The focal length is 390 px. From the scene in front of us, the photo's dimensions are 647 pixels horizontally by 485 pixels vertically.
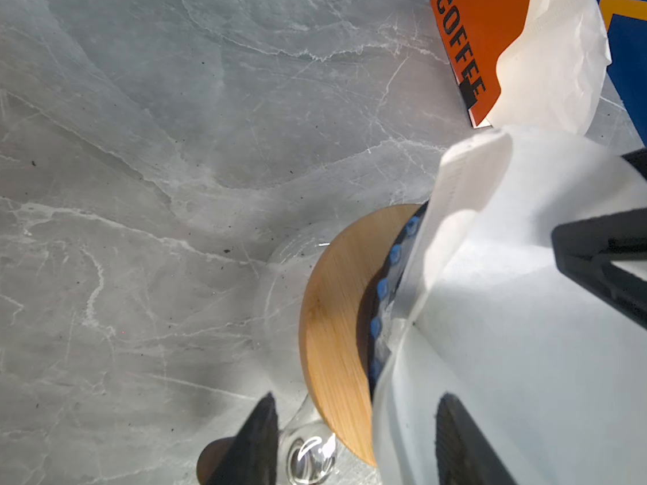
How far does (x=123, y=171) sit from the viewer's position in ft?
0.825

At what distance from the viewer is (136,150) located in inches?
10.03

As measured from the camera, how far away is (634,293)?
0.322 feet

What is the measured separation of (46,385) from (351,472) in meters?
0.185

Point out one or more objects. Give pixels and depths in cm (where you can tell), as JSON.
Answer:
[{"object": "clear glass carafe", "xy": [281, 276]}, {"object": "round wooden collar", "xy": [334, 325], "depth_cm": 15.3}, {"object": "white coffee filter", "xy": [538, 337]}, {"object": "dripper", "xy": [383, 289]}]

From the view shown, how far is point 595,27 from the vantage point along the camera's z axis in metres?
0.242

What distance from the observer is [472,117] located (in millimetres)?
330

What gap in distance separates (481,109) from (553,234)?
242 millimetres

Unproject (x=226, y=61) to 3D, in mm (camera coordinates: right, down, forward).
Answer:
(-70, -125, 277)

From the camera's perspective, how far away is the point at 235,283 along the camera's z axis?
263 mm

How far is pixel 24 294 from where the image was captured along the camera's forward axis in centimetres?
23.2

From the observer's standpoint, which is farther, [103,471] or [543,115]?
[543,115]

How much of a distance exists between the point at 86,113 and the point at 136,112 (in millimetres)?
27

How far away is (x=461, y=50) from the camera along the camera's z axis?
316mm

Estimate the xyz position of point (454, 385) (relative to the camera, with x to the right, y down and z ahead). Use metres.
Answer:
(0.043, 0.043, 0.129)

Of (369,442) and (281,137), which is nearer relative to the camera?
(369,442)

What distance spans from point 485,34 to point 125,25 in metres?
0.263

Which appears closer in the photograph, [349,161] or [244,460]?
[244,460]
